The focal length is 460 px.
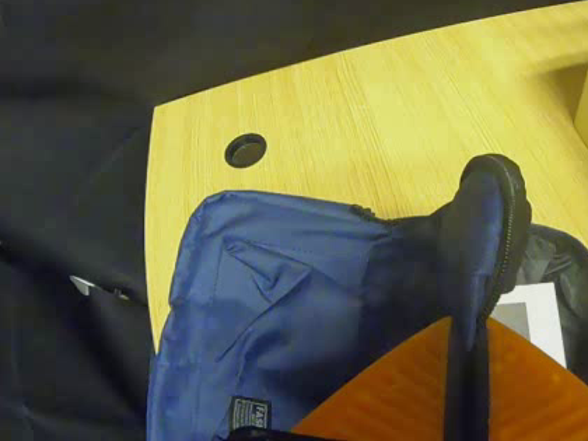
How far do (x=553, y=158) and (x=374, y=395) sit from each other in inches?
18.40

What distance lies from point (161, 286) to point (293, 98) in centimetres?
33.3

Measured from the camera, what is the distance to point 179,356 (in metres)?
0.351

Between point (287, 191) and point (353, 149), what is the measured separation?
0.329 ft

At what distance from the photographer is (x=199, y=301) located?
1.223 feet

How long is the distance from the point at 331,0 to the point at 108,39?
0.961ft

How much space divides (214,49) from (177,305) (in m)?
0.382

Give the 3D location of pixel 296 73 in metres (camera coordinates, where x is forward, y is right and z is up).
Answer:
(0.628, -0.005, 0.240)

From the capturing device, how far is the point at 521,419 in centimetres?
8.5

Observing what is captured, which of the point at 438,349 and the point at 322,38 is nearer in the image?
the point at 438,349

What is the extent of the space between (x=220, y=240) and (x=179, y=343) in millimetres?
107

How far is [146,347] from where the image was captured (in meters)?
0.952

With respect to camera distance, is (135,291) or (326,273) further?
(135,291)

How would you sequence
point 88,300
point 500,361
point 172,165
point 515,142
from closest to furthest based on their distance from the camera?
point 500,361 → point 515,142 → point 172,165 → point 88,300

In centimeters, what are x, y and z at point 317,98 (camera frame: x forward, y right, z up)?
(59.6, 2.7, 18.8)

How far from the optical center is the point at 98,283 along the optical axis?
0.881m

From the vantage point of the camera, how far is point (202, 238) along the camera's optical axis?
0.391 m

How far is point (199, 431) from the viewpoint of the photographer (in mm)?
320

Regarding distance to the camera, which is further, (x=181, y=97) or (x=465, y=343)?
(x=181, y=97)

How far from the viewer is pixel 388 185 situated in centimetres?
50.5

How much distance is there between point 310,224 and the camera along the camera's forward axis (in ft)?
1.269

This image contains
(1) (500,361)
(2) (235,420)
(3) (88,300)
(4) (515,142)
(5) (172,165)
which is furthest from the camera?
(3) (88,300)

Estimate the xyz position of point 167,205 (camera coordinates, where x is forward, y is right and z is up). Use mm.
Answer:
(589, -172, 17)
